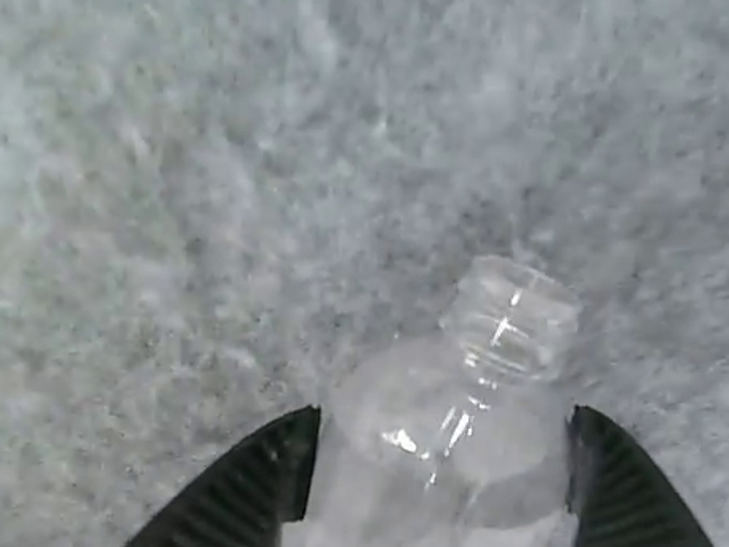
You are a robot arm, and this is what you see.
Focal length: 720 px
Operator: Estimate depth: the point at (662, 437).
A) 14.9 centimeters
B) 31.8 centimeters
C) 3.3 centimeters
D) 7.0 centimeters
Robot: A)
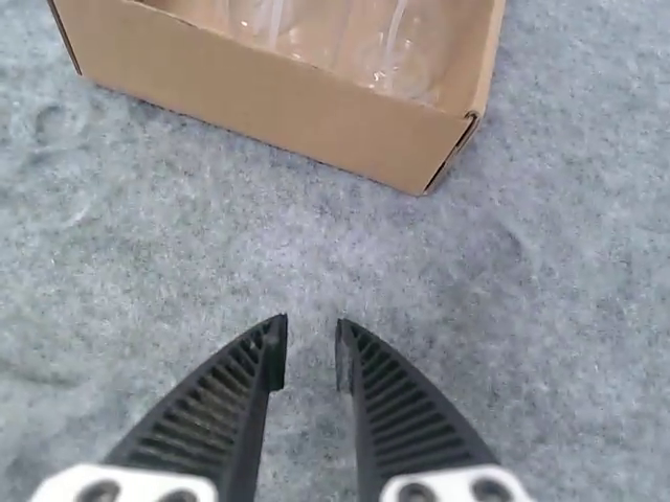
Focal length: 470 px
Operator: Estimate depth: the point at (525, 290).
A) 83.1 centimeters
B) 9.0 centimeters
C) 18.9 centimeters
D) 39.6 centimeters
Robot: C)
